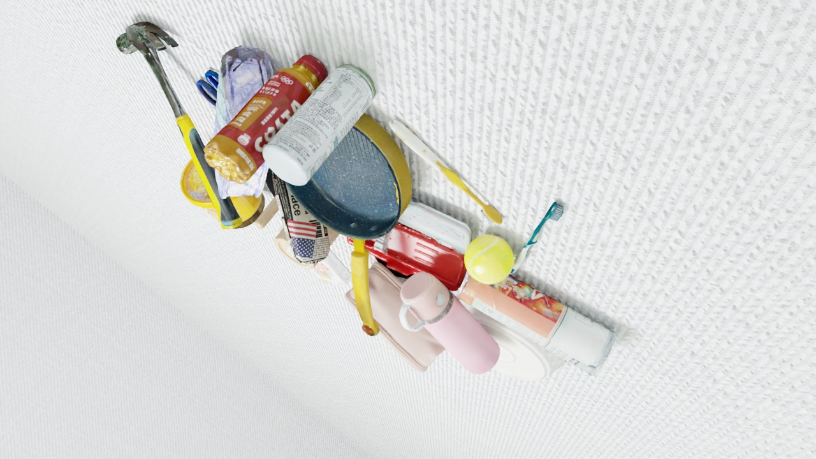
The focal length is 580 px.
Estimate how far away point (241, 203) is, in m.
0.961
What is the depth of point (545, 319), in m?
0.790
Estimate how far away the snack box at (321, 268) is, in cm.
115.7
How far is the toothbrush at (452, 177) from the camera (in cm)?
72.2
